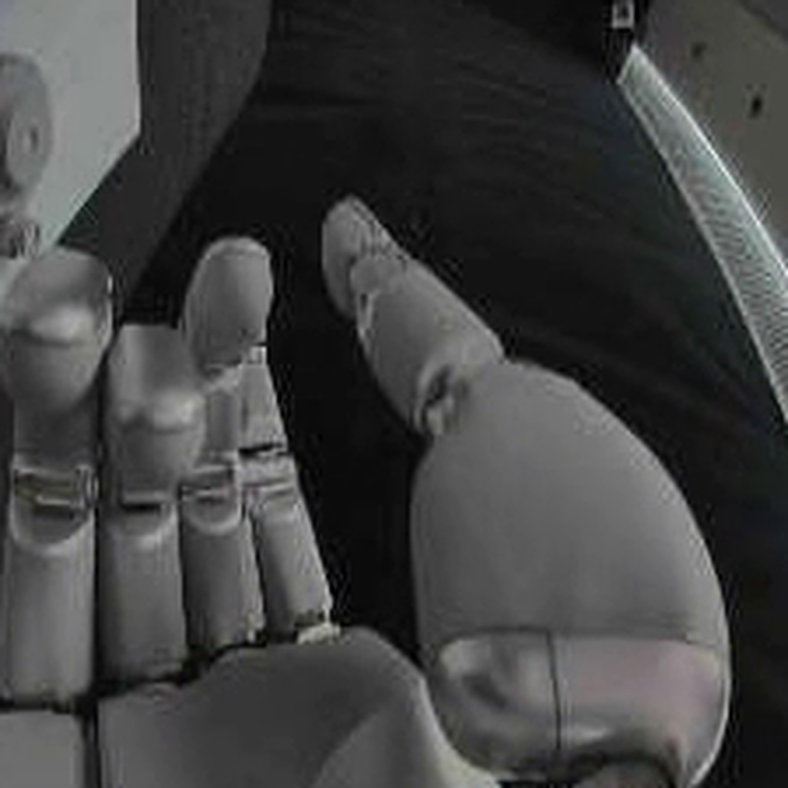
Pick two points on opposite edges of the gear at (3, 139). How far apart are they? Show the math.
Physical size ≈ 6.0 cm
Opposite edges: (3, 61), (3, 218)
Apparent size = 218 − 61 = 157 px
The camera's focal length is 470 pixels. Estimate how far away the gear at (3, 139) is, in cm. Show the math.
Distance = focal length × physical size / apparent size = 470 × 6.0 / 157 = 18.0 cm
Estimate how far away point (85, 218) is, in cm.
29.8
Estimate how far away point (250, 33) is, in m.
0.594
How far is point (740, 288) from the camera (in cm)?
143.3
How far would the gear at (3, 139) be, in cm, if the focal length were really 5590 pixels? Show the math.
Distance = focal length × physical size / apparent size = 5590 × 6.0 / 157 = 213.6 cm
